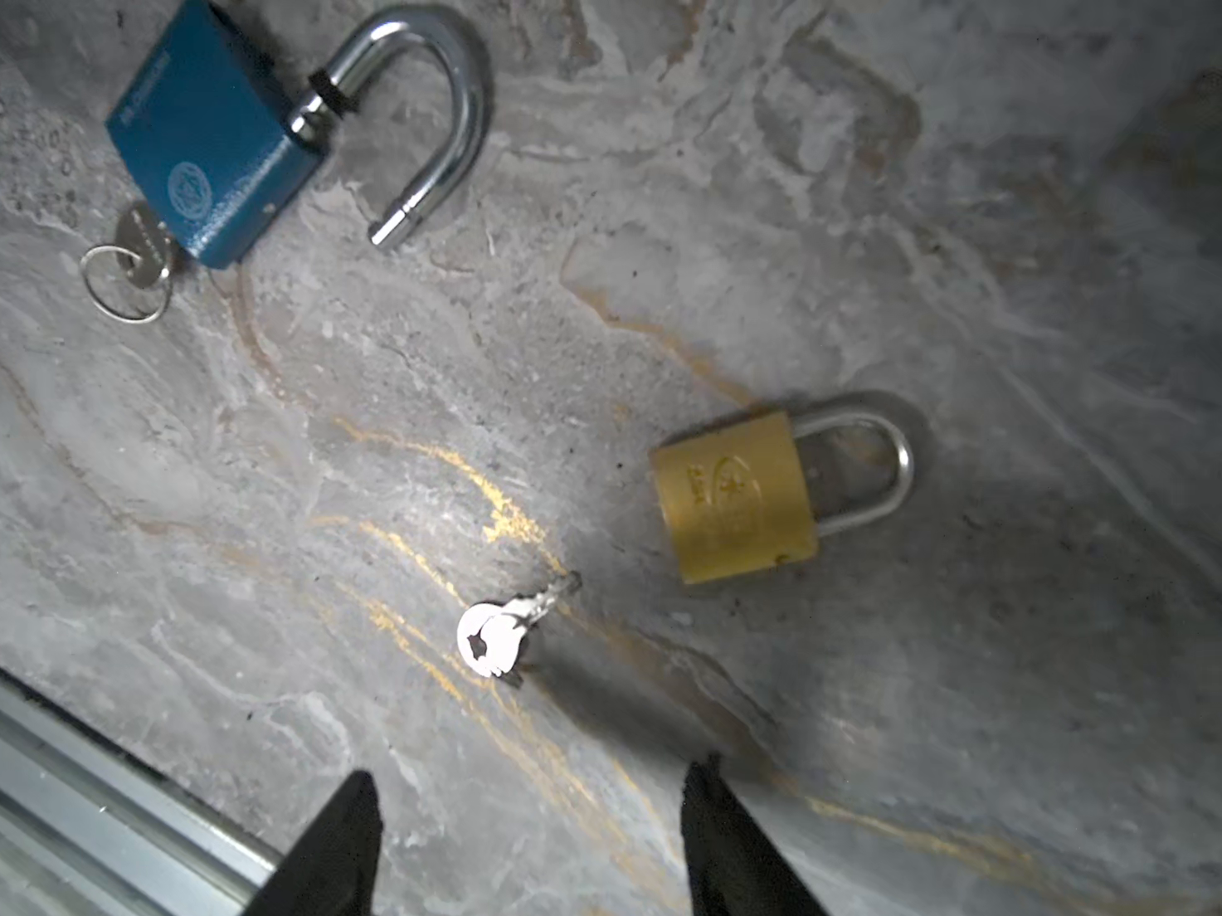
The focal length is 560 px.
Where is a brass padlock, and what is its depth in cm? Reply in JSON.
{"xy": [733, 489], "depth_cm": 9.7}
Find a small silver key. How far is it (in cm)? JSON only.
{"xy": [495, 624], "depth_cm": 12.7}
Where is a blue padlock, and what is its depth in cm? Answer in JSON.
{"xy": [224, 147], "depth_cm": 11.3}
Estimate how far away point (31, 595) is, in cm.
17.5
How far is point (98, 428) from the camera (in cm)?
15.5
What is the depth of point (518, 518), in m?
0.122
